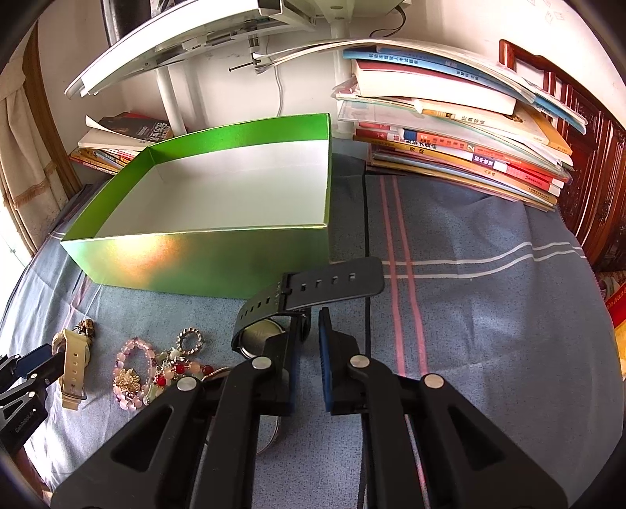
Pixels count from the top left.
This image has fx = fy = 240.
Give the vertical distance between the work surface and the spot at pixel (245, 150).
Approx. 1.4 inches

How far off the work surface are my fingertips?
Approx. 1.2 inches

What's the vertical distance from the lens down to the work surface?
Approx. 6.0 inches

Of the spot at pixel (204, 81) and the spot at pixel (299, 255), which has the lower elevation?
The spot at pixel (299, 255)

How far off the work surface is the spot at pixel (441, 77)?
Approx. 5.2 inches

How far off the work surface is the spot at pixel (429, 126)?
Approx. 3.0 inches

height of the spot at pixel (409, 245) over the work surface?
Approx. 0.0 inches

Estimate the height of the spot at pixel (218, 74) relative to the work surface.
Approx. 5.5 inches

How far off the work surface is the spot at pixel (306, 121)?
Approx. 2.5 inches

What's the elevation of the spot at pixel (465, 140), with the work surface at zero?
Approx. 2.8 inches

